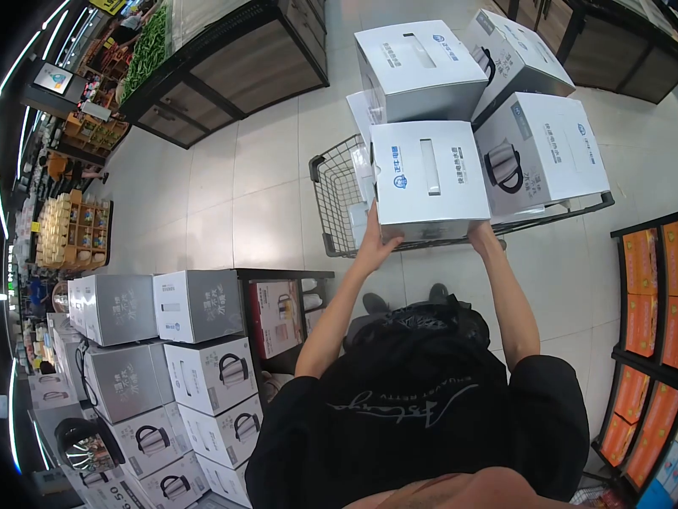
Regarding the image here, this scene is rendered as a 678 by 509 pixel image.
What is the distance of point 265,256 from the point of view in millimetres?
1825

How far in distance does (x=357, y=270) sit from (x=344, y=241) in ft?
1.522

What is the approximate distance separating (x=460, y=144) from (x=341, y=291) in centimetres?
36.4

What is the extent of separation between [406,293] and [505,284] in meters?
1.068

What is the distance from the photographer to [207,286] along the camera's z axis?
0.642 m

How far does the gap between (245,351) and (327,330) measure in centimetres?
38.4

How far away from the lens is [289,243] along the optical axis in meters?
1.766

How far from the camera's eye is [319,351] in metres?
0.449

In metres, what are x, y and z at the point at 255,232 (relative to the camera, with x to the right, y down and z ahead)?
(-0.632, -0.162, 1.899)

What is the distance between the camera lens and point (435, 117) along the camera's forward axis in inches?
16.13

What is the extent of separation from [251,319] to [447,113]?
78.9 centimetres

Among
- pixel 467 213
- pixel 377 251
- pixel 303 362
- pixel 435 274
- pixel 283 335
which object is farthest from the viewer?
pixel 435 274

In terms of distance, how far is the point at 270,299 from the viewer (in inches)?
36.84

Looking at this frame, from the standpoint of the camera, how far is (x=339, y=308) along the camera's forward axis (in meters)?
0.507

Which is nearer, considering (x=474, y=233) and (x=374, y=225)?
(x=474, y=233)

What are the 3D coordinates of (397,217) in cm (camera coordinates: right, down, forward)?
(9.0, -5.7, 39.3)

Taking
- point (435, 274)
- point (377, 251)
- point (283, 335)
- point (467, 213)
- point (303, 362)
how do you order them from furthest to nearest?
1. point (435, 274)
2. point (283, 335)
3. point (377, 251)
4. point (303, 362)
5. point (467, 213)

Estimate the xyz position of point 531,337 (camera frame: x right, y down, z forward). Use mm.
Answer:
(329, 144, 344)

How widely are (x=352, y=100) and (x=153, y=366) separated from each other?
3.033ft

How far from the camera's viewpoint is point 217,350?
2.018 ft

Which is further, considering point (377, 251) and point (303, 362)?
point (377, 251)

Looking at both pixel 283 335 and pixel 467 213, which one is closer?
pixel 467 213

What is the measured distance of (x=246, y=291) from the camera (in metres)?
0.799
